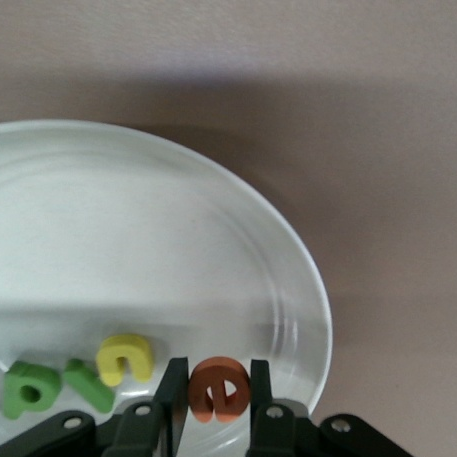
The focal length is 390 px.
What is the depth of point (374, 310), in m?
0.19
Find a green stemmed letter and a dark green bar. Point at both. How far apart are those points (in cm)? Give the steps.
Green stemmed letter: pixel (30, 388), depth ~ 18.9 cm
Dark green bar: pixel (88, 386), depth ~ 18.5 cm
Difference across the image ~ 3.0 cm
Depth difference = 18.9 - 18.5 = 0.4 cm
Distance = sqrt(difference across the image**2 + depth difference**2) = sqrt(3.0**2 + 0.4**2) = 3.0 cm
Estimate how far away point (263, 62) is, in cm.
14.3
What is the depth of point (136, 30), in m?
0.14
